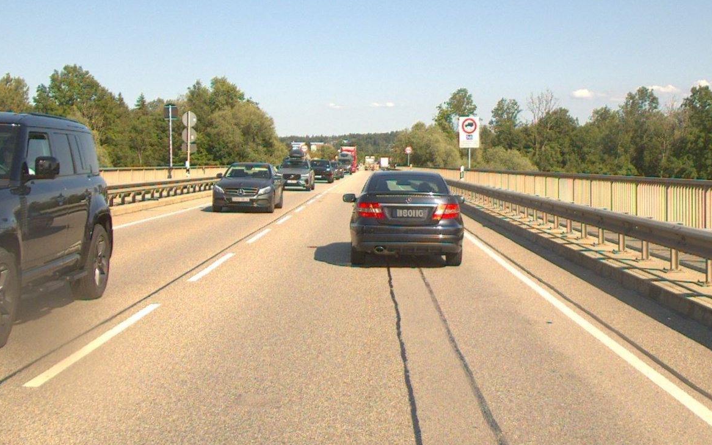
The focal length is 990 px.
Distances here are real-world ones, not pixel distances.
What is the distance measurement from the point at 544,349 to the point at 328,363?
1842mm

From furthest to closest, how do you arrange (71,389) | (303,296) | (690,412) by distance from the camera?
(303,296), (71,389), (690,412)

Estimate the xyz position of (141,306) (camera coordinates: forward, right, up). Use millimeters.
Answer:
(10500, -2235, -830)

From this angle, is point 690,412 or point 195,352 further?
point 195,352

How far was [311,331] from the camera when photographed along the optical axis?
9.03 meters

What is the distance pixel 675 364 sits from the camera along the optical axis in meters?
7.42

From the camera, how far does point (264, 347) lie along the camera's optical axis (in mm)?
8312

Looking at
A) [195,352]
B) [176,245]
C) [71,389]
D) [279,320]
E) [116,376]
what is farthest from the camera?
[176,245]

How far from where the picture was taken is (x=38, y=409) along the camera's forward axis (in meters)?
6.16

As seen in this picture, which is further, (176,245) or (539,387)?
(176,245)

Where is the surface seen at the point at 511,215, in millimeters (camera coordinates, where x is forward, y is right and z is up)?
(25082, 3973, 161)

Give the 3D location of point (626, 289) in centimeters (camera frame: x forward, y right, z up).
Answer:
(1209, 333, -78)

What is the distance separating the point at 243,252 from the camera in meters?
16.5

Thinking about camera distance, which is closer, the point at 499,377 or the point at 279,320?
the point at 499,377

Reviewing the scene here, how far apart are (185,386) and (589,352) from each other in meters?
3.33

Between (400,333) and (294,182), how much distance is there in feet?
142

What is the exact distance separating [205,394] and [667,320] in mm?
5213

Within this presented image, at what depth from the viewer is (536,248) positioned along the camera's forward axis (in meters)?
17.7

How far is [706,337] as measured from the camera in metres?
8.74

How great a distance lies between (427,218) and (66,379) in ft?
24.0

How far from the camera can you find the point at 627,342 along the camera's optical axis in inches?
331

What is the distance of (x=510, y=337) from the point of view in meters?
8.73

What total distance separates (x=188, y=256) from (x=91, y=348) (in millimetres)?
7607
